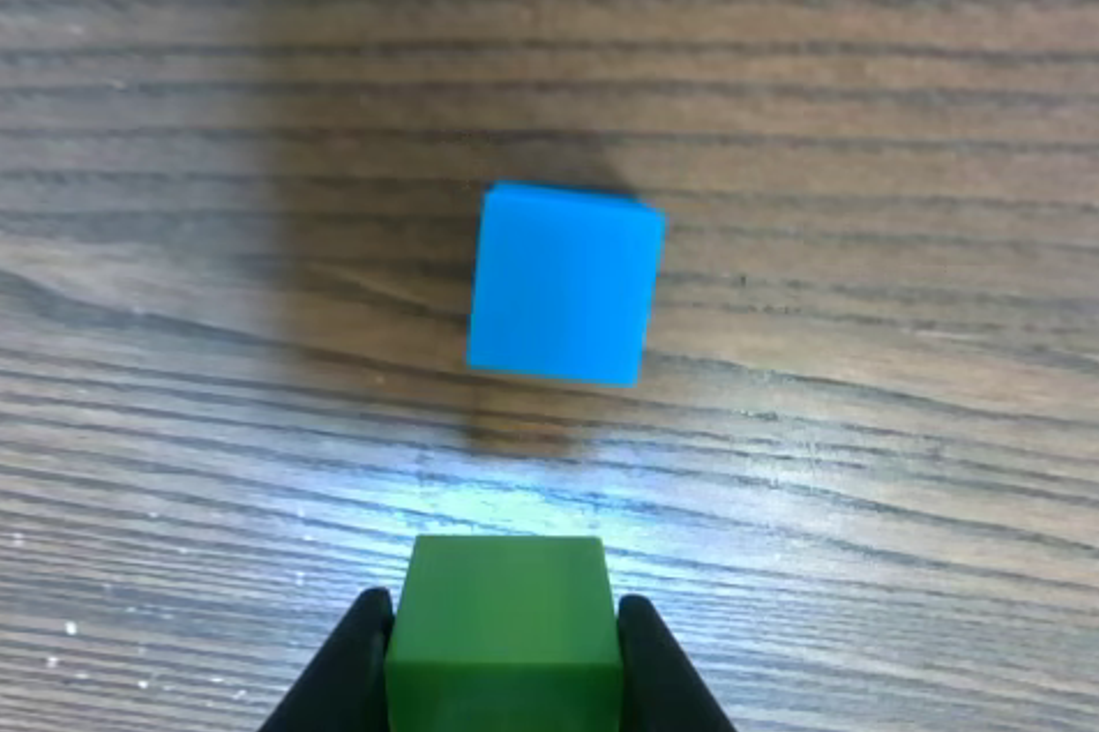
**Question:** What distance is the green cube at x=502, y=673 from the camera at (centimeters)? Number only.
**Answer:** 7.8

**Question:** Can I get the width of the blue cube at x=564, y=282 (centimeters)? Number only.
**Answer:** 2.6

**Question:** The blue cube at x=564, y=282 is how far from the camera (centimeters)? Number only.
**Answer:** 10.9

